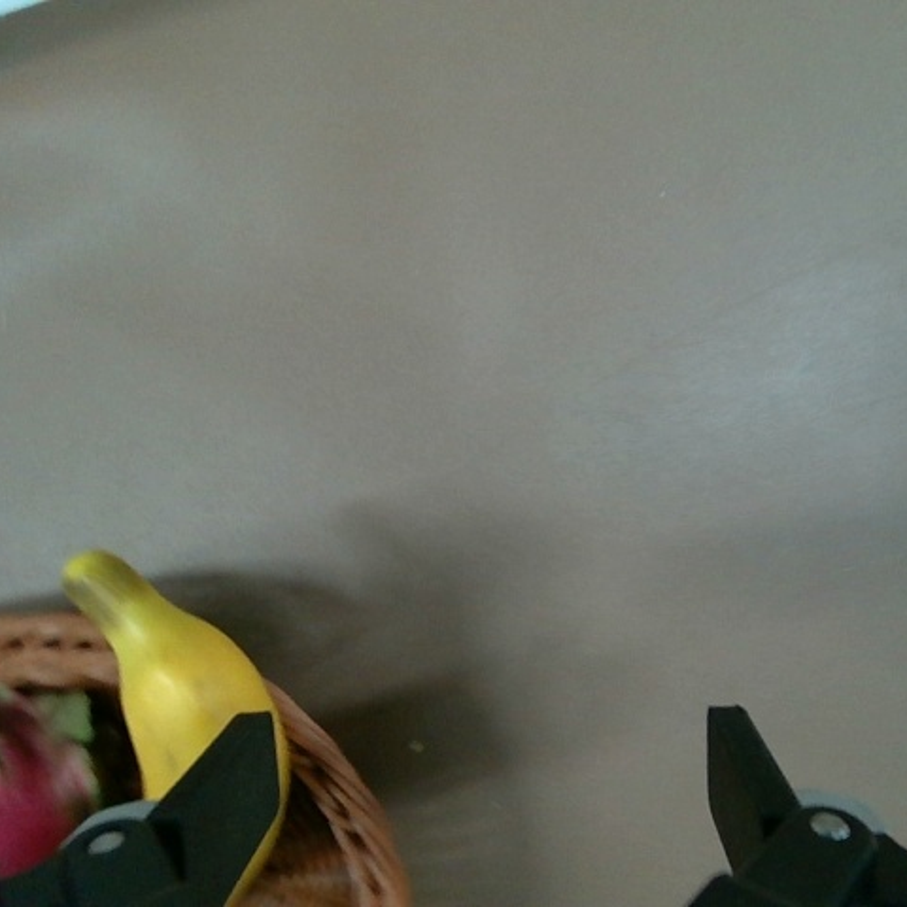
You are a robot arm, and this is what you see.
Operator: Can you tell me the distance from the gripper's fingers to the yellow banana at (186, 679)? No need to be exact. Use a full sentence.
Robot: The straight-line distance between the gripper tips and the yellow banana at (186, 679) is 10 centimetres.
